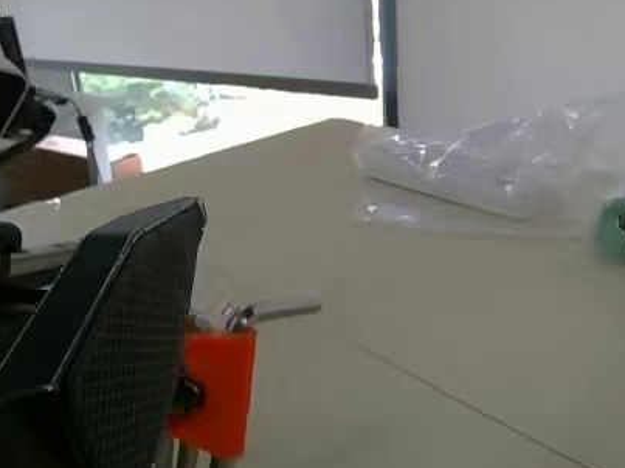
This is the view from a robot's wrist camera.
The point at (213, 400) — depth? Answer: 13.8 centimeters, roughly.
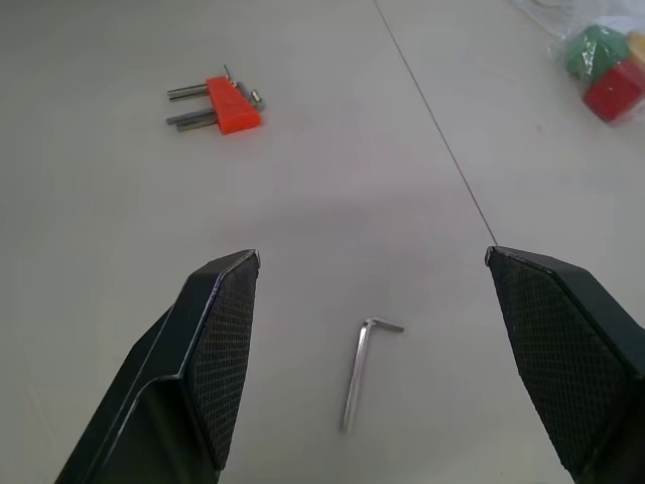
The point at (202, 107) — depth? Answer: 30.5 centimeters, roughly.
